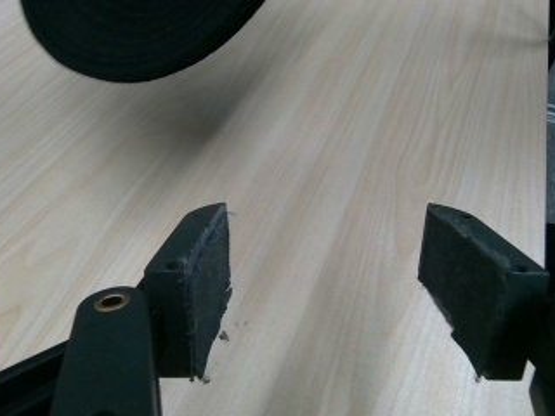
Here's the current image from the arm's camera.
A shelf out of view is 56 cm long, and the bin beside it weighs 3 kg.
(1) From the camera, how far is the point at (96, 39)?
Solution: Maybe 17.4 centimeters.
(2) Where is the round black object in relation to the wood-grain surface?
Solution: The round black object is above the wood-grain surface, near its far left part.
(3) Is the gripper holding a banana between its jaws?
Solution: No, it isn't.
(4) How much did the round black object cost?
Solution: Can't tell from the photo.
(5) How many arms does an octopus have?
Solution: Eight.
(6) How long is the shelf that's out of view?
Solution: The shelf is 56 cm long.
